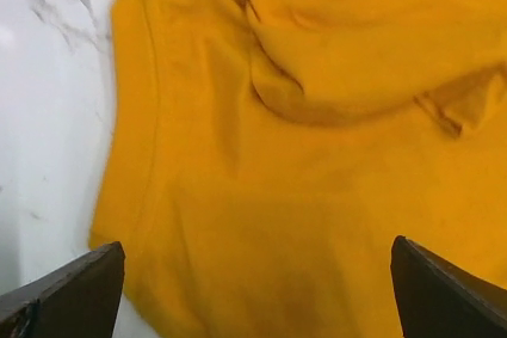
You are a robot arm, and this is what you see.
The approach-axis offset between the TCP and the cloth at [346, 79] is 0.083 meters.
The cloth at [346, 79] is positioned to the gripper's right.
